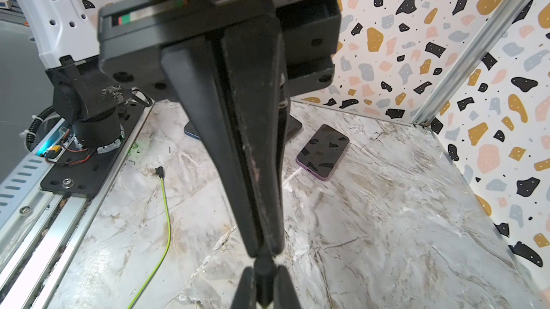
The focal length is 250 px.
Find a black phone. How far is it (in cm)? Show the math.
Location: (319, 155)
Endpoints: (308, 141), (337, 161)
Span in the image = sqrt((337 - 308)^2 + (161 - 141)^2) = 35 px
True span ≈ 7.1 cm
Distance = focal length * true span / span in the image = 250 * 7.1 / 35 = 50.7 cm
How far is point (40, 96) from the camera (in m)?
0.456
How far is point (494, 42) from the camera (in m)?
0.597
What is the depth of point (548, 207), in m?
0.458
